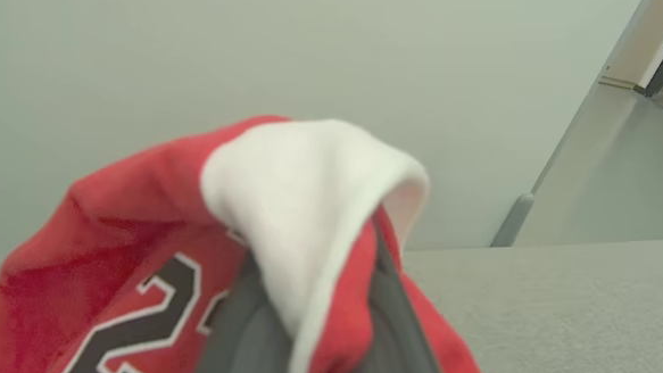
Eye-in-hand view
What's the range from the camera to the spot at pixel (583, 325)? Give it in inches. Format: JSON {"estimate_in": 18.9}
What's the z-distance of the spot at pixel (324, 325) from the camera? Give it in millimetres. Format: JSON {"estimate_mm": 71}
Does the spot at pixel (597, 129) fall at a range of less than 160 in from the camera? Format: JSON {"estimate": true}
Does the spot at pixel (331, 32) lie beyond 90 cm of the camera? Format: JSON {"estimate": false}
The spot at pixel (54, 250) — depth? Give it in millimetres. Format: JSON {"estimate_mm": 114}
